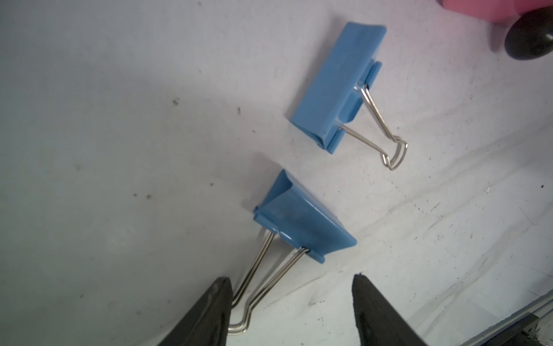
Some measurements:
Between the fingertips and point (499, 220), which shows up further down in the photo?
The fingertips.
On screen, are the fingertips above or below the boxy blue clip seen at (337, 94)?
Below.
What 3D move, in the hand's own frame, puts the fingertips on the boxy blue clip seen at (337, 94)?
Right 2.4 centimeters, up 7.8 centimeters and forward 3.1 centimeters.
